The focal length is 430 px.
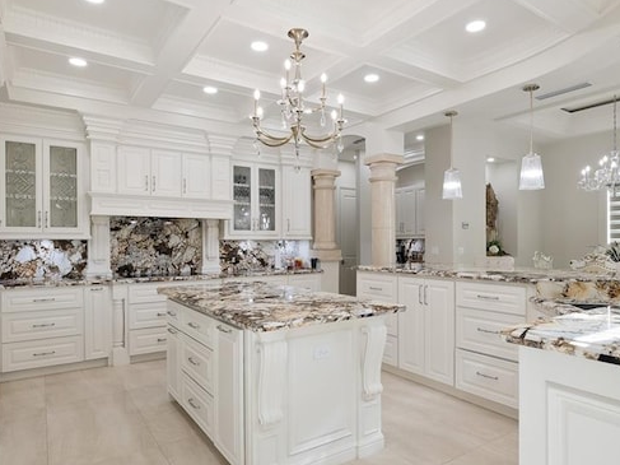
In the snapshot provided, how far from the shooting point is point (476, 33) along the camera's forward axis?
332cm

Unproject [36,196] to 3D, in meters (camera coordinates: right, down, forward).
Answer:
(-2.73, -0.35, 4.42)

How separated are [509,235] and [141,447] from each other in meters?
5.35

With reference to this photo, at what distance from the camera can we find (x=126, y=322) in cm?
445

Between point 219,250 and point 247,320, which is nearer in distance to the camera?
point 247,320

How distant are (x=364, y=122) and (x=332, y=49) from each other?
190cm

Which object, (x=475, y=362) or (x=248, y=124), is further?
(x=248, y=124)

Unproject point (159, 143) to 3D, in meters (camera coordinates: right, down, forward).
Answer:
(-1.69, -1.00, 4.97)

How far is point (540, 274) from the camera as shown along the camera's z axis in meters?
3.12

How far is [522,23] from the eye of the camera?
3.15 m

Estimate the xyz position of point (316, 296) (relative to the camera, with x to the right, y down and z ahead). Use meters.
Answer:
(0.04, 0.40, 2.71)

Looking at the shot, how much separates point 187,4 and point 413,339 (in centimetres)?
304

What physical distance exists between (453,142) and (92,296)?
418cm

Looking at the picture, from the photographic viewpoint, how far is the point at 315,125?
5.62 metres

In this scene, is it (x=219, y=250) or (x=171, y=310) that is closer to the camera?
(x=171, y=310)

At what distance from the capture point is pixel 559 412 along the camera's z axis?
1.14 meters

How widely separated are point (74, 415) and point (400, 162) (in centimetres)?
399

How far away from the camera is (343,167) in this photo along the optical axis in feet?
24.9

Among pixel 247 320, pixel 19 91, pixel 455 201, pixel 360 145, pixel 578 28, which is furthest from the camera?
pixel 360 145

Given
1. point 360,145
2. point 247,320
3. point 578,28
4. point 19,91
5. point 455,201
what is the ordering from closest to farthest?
point 247,320, point 578,28, point 19,91, point 455,201, point 360,145

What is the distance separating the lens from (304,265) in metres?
6.10

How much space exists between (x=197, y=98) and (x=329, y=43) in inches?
82.1

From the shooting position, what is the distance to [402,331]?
3.87 meters
